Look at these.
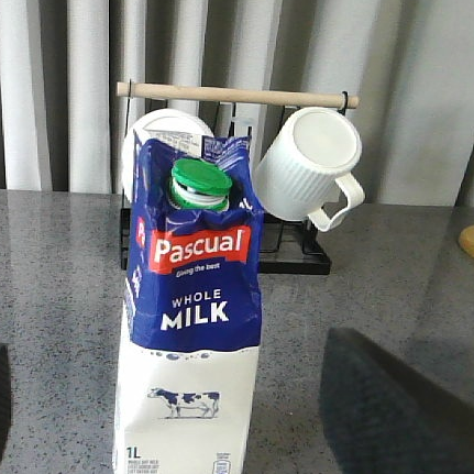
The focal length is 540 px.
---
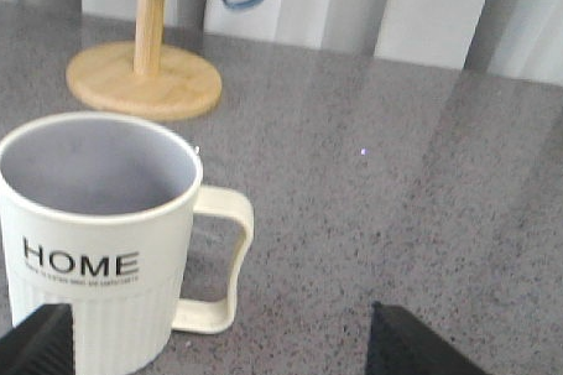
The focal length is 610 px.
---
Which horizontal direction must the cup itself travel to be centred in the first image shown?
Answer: left
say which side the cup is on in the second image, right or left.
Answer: left
